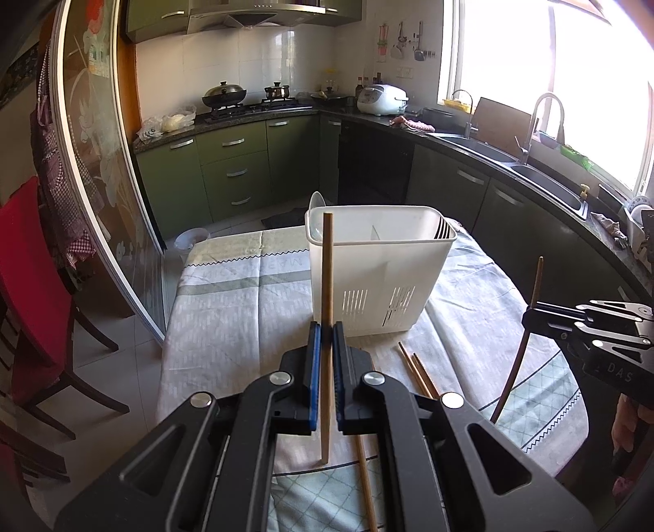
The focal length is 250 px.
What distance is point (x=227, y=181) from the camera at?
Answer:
The range from the camera to point (x=227, y=181) is 157 cm.
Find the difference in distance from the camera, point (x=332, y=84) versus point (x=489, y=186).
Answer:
With point (x=489, y=186) set to zero depth, point (x=332, y=84) sits at 104 cm.
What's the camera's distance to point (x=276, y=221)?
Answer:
The distance between the lens and point (x=276, y=221) is 184 cm.
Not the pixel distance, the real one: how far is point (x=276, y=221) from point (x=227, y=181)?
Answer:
Point (x=276, y=221) and point (x=227, y=181) sit about 47 cm from each other.
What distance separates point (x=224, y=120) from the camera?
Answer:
Point (x=224, y=120) is at a depth of 133 cm.
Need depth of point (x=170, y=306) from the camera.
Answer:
Looking through the camera, point (x=170, y=306) is about 121 cm away.
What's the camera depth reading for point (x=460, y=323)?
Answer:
The distance between the lens and point (x=460, y=323) is 33 cm.
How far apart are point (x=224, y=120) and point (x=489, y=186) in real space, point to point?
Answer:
Taking depth into account, point (x=224, y=120) and point (x=489, y=186) are 154 cm apart.
